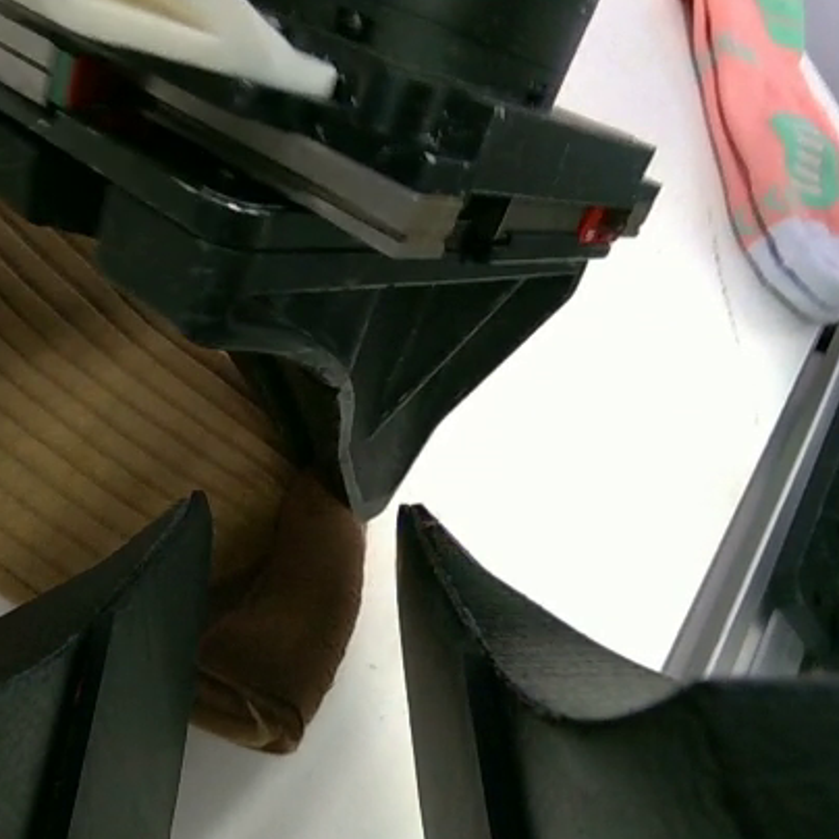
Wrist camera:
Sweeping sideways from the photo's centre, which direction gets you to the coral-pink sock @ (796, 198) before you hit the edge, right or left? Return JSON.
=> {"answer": "right"}
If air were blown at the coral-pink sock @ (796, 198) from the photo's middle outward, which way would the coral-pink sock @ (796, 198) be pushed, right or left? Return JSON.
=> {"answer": "right"}
